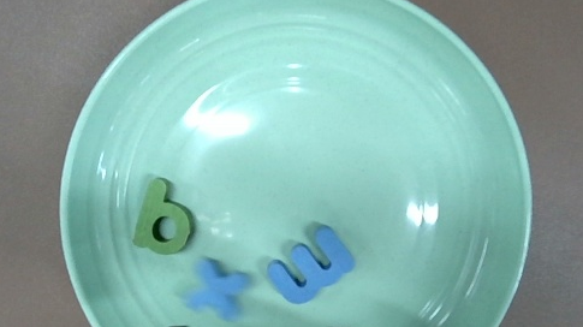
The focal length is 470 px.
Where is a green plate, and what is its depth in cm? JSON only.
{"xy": [297, 103], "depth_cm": 21.2}
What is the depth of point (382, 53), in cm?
20.5
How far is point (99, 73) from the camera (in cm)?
21.1
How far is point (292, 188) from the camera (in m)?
0.22
